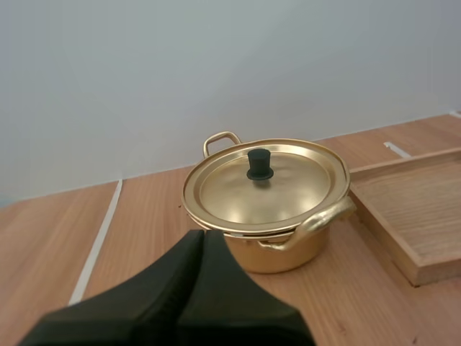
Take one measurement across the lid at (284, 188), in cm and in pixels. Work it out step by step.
True size ≈ 16.6 cm
Edges: (187, 179), (346, 194)
Apparent size = √((346 - 187)² + (194 - 179)²) = 160 px
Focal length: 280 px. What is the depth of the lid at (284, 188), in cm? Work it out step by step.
Distance from the camera = focal length × true size / apparent size = 280 × 16.6 / 160 = 29.1 cm
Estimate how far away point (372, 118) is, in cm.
50.5
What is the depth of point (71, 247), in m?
0.359
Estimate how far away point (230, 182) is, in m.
0.292
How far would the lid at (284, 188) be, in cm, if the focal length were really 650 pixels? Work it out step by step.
Distance from the camera = focal length × true size / apparent size = 650 × 16.6 / 160 = 67.4 cm
